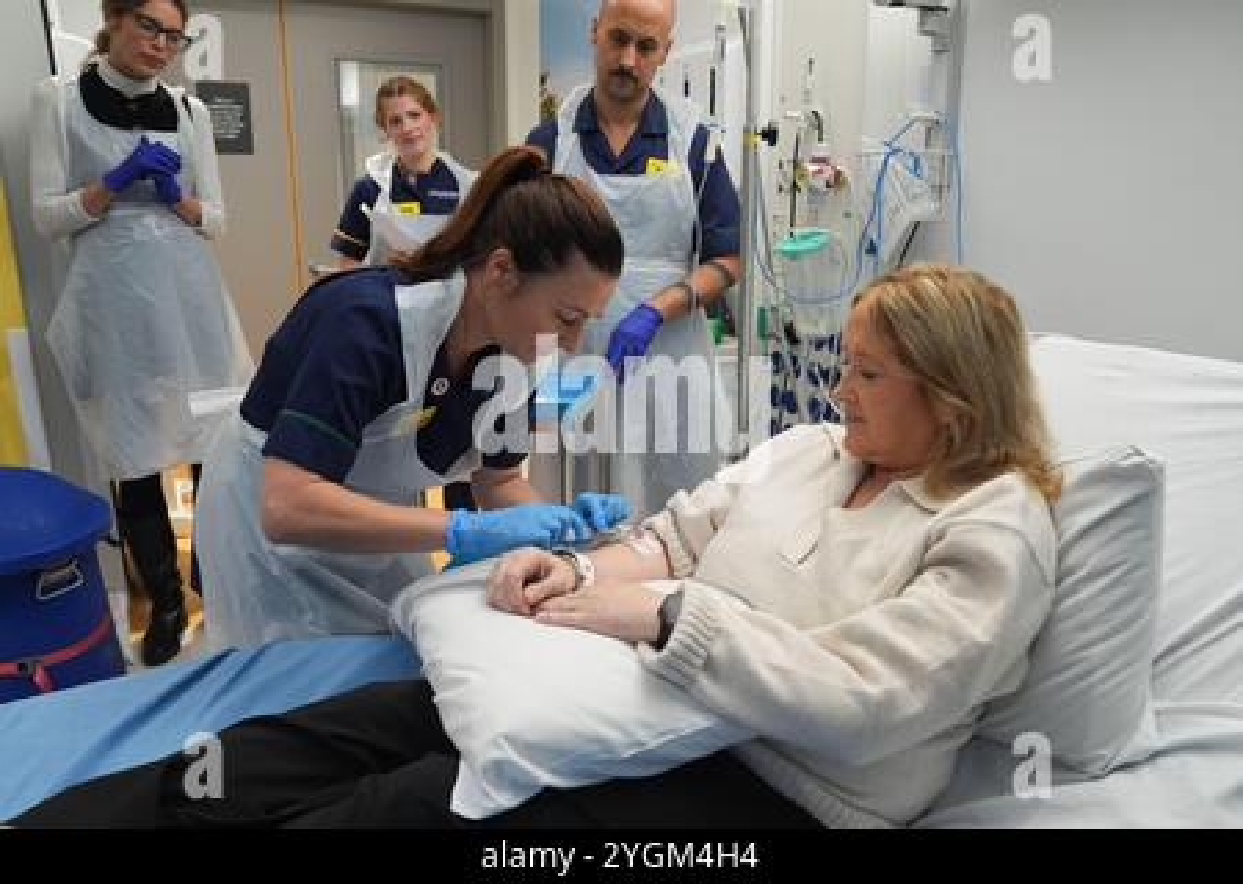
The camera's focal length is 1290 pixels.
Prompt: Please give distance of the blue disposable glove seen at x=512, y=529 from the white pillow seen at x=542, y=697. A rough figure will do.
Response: 40 centimeters

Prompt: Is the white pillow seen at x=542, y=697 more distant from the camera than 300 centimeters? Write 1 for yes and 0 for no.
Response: 0

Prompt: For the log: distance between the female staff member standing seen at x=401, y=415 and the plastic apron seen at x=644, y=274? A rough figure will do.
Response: 100 centimeters

